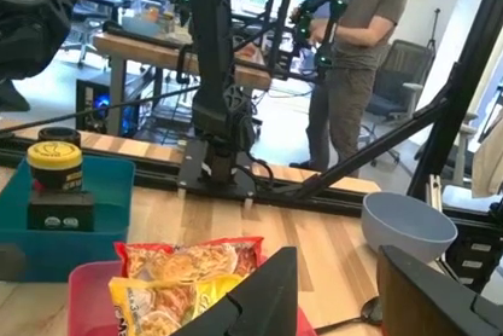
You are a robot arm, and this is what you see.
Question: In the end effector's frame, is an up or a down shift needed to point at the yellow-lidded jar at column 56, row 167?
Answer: Move the gripper down.

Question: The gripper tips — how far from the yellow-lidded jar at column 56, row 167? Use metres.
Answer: Around 0.410 metres, I'd say.

